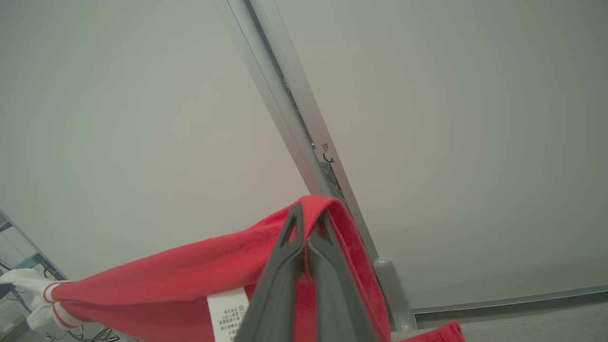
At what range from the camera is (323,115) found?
362 mm

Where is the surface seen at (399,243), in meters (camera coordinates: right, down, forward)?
(0.173, 0.129, 0.421)

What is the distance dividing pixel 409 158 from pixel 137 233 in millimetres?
644

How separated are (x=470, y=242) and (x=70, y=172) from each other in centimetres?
86.3

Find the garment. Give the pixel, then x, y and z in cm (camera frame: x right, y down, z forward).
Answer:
(190,276), at (-6.7, 6.2, 13.8)

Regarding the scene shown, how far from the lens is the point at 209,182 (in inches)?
18.00

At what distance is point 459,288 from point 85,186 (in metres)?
0.849

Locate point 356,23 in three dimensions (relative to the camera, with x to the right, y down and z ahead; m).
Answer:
(0.069, -0.191, 0.300)

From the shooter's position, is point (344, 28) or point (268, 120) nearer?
point (344, 28)

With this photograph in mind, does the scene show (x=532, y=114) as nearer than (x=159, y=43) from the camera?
Yes

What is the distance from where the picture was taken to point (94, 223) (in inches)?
24.12

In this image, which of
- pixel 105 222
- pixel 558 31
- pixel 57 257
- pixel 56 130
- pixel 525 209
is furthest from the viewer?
pixel 57 257

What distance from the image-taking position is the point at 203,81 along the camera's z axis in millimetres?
376

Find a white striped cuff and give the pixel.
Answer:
(35,289)

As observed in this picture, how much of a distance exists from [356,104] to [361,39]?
85 mm

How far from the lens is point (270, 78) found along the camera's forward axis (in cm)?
35.7

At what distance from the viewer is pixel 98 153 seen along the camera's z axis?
0.500m

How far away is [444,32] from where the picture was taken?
279 millimetres

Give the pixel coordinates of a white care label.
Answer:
(228,314)

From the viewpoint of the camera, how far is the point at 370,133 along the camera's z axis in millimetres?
354
